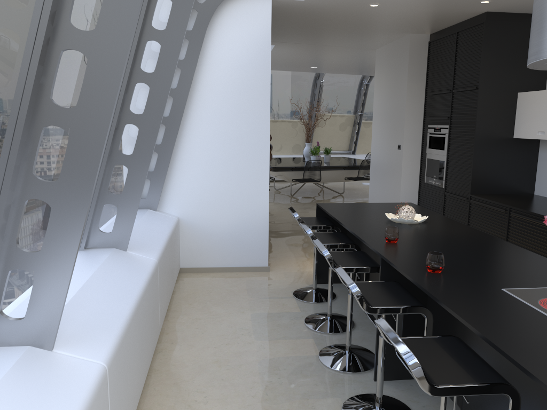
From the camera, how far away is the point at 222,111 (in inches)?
197

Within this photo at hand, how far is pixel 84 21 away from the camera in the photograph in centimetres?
215

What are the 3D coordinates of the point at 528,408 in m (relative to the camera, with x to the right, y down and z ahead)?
(1.11, 0.89, 2.07)

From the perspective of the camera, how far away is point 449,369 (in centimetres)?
180

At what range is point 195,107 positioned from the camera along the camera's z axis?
496 cm

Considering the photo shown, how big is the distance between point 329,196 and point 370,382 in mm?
7926

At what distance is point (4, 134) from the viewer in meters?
1.68

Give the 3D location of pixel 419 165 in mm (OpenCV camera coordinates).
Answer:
(2127, -582, 6923)

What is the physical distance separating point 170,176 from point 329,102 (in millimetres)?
9380

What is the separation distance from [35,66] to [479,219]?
4.92 metres

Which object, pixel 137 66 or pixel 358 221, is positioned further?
pixel 358 221

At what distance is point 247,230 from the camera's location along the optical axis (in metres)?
5.24

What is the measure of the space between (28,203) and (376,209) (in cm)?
316

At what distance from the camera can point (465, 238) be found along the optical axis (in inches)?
134

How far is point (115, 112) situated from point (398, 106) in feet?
16.0

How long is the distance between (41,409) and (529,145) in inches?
222

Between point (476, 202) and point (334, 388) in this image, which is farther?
point (476, 202)

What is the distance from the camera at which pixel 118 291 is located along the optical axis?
2.75 metres

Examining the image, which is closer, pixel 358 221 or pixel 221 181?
pixel 358 221

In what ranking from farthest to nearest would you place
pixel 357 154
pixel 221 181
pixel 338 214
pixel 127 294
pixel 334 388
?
pixel 357 154
pixel 221 181
pixel 338 214
pixel 334 388
pixel 127 294

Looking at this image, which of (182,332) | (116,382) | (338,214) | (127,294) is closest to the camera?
(116,382)

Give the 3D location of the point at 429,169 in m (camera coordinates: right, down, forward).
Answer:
(2.18, -0.50, 6.64)

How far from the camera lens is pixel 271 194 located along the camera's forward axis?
11052 millimetres
